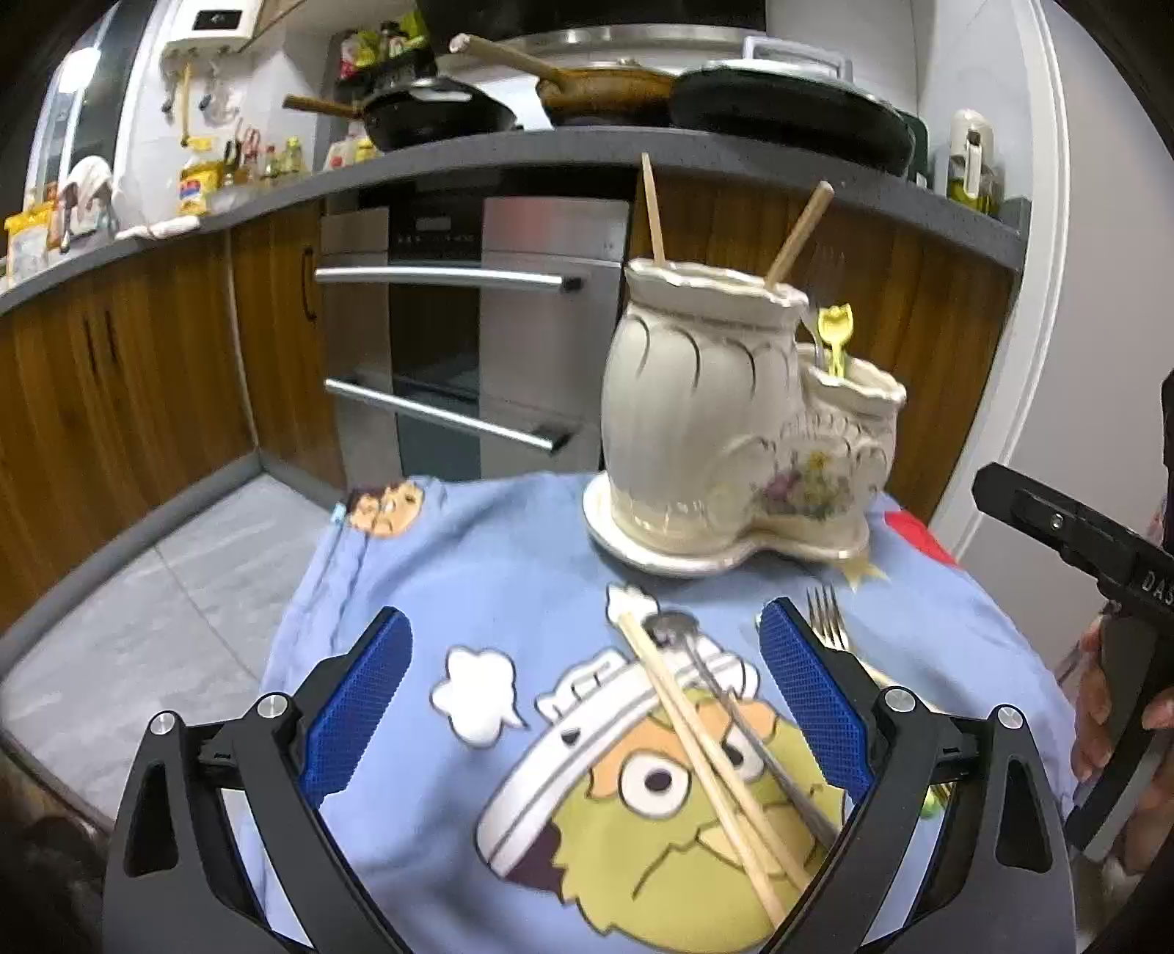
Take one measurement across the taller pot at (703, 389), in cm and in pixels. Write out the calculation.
True size ≈ 8.3 cm
Opposite edges: (602, 394), (783, 426)
Size in the image = √((783 - 602)² + (426 - 394)²) = 184 px
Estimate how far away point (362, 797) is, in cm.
11.6
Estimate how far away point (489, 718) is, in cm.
15.7
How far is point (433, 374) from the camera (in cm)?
66.5
